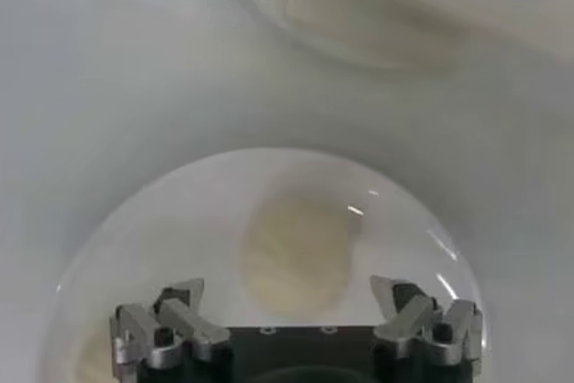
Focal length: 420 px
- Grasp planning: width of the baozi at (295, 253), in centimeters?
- 7.9 cm
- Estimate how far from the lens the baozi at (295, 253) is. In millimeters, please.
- It's about 301 mm away.
